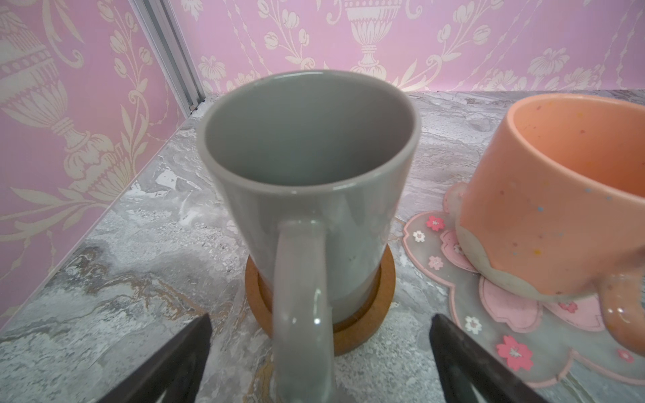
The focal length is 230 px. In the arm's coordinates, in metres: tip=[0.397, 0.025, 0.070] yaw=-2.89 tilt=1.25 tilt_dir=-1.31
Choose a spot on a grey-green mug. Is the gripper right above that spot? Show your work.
Grey-green mug: at (307, 140)
Where the gripper would land: (320, 326)
Error right in the image ≈ -0.007 m
Error up in the image ≈ 0.082 m
Image right, in the arm's axes = (cos(yaw), sin(yaw)) = (cos(-2.89), sin(-2.89)) = (-0.969, -0.249)
Image up, in the arm's axes = (-sin(yaw), cos(yaw)) = (0.249, -0.969)
Move = error right · image right + error up · image up = -0.007 · (-0.969, -0.249) + 0.082 · (0.249, -0.969) = (0.027, -0.078) m
New position = tip + move = (0.397, 0.025) + (0.027, -0.078) = (0.424, -0.053) m
Length of the move = √(0.027² + (-0.078)²) = 0.083 m
Lined up (within 0.02 m)? 0.083 ≥ 0.02, so no
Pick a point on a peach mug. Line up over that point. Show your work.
Peach mug: at (552, 217)
Where the gripper would land: (320, 326)
Error right in the image ≈ 0.110 m
Error up in the image ≈ 0.038 m
Image right, in the arm's axes = (cos(yaw), sin(yaw)) = (cos(-2.89), sin(-2.89)) = (-0.969, -0.249)
Image up, in the arm's axes = (-sin(yaw), cos(yaw)) = (0.249, -0.969)
Move = error right · image right + error up · image up = 0.110 · (-0.969, -0.249) + 0.038 · (0.249, -0.969) = (-0.097, -0.064) m
New position = tip + move = (0.397, 0.025) + (-0.097, -0.064) = (0.300, -0.039) m
Length of the move = √((-0.097)² + (-0.064)²) = 0.116 m
Already lined up (within 0.02 m)? 0.116 ≥ 0.02, so no
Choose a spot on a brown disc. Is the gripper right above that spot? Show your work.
Brown disc: at (352, 330)
Where the gripper would land: (320, 326)
Error right in the image ≈ 0.019 m
Error up in the image ≈ 0.012 m
Image right, in the arm's axes = (cos(yaw), sin(yaw)) = (cos(-2.89), sin(-2.89)) = (-0.969, -0.249)
Image up, in the arm's axes = (-sin(yaw), cos(yaw)) = (0.249, -0.969)
Move = error right · image right + error up · image up = 0.019 · (-0.969, -0.249) + 0.012 · (0.249, -0.969) = (-0.015, -0.016) m
New position = tip + move = (0.397, 0.025) + (-0.015, -0.016) = (0.382, 0.009) m
Length of the move = √((-0.015)² + (-0.016)²) = 0.022 m
Lined up (within 0.02 m)? 0.022 ≥ 0.02, so no
